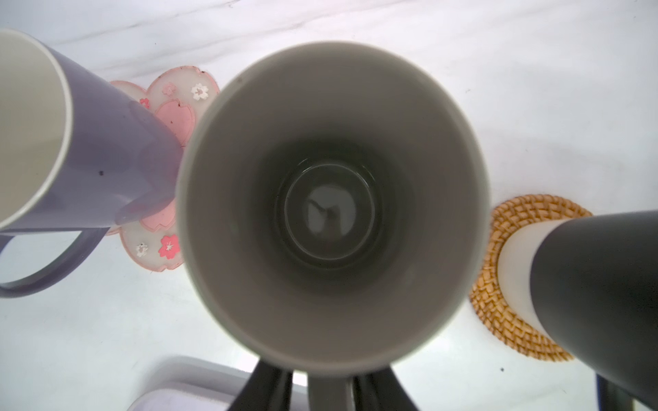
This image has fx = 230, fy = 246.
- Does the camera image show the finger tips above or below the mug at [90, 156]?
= below
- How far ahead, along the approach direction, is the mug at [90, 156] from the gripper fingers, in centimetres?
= 3.7
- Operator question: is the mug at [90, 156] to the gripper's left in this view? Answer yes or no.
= yes
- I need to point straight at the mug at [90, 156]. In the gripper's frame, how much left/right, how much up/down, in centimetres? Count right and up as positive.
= (-10.5, 5.7)
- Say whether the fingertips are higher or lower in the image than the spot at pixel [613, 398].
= higher
